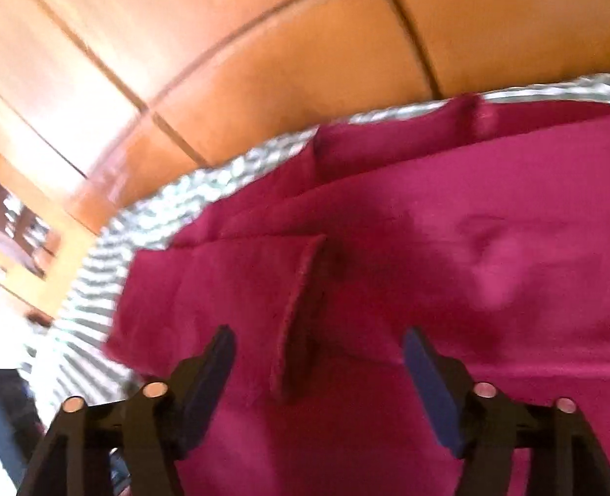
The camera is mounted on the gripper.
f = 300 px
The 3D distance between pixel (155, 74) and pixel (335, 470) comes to 18.8 inches.
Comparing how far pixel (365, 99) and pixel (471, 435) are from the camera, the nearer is pixel (471, 435).
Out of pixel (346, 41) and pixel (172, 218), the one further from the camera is pixel (172, 218).
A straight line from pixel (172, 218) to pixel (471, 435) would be 17.0 inches long.
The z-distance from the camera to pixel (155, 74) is 13.4 inches.
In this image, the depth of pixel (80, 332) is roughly 18.5 inches.
